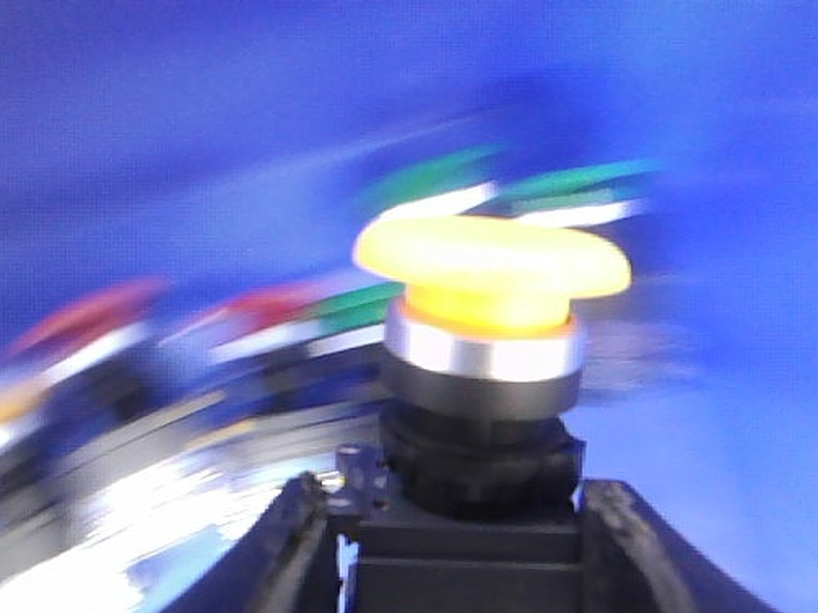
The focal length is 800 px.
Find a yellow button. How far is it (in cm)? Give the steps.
Position in the image: (480, 275)
Endpoints: (356, 261), (622, 290)
Span in pixels = sqrt((622 - 356)**2 + (290 - 261)**2) = 268 px
Real span ~ 4.0 cm
Depth = focal length * real span / span in pixels = 800 * 4.0 / 268 = 11.9 cm
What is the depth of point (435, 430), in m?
0.12
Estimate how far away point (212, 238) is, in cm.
26.0
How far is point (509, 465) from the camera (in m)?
0.11
